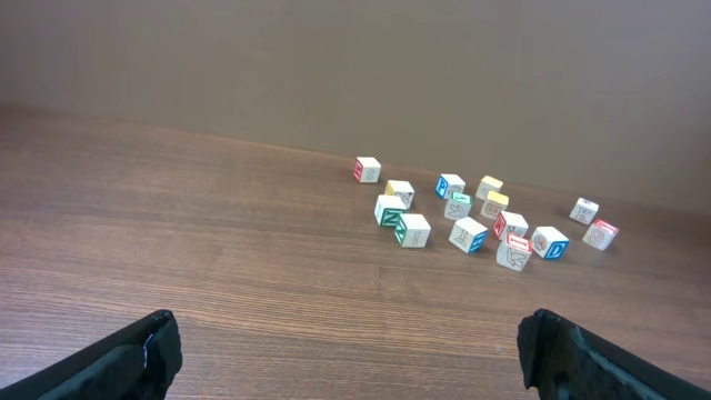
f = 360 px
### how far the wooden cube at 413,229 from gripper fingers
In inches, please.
The wooden cube at 413,229 is located 12.9 inches from the end effector's fingertips.

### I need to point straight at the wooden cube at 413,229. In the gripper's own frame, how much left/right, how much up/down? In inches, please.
Aligning the claw with the wooden cube at 413,229 in the gripper's frame takes 2.6 inches to the right and 5.6 inches down.

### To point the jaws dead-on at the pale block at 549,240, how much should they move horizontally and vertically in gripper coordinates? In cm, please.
In the tool frame, pointing the fingers straight at the pale block at 549,240 calls for a shift of 24.5 centimetres to the right and 17.4 centimetres down.

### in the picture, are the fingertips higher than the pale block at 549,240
No.

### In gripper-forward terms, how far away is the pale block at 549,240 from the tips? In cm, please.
In the gripper's forward direction, the gap from the tips to the pale block at 549,240 measures 31.7 centimetres.

